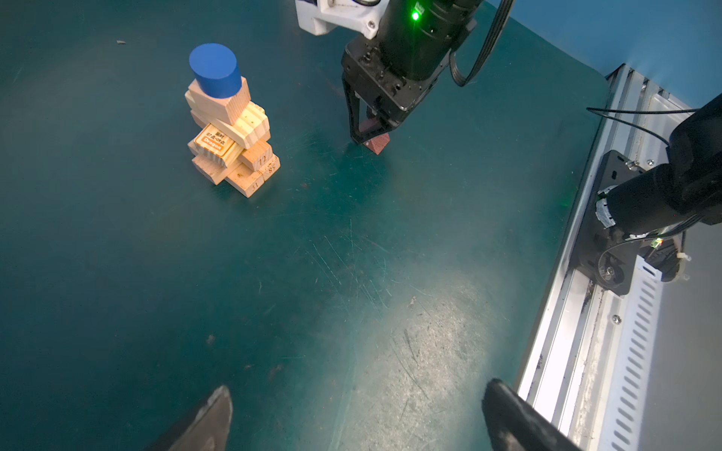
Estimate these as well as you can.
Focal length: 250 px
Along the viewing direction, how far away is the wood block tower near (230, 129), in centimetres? 19.7 cm
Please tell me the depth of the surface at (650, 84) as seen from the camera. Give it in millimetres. 439 mm
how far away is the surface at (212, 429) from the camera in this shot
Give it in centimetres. 7.8 cm
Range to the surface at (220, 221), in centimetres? 24.6 cm
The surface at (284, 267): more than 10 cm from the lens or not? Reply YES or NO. YES
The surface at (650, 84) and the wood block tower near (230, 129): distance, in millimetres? 677 mm
